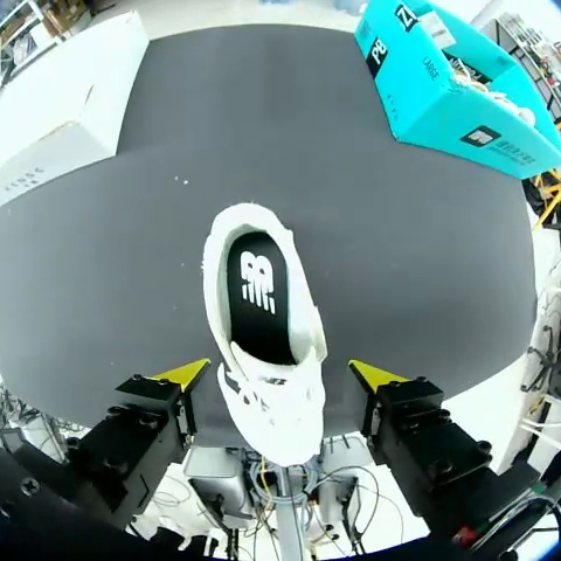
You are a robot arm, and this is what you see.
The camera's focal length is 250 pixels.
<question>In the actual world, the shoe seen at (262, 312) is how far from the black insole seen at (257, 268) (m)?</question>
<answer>Roughly 0.042 meters in a straight line.</answer>
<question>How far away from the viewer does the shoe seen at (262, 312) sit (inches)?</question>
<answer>Roughly 9.1 inches from the viewpoint.</answer>
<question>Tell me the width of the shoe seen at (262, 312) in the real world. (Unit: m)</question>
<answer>I'd put it at 0.086 meters.</answer>
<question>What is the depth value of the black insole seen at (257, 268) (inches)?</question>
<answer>Close to 9.1 inches.</answer>
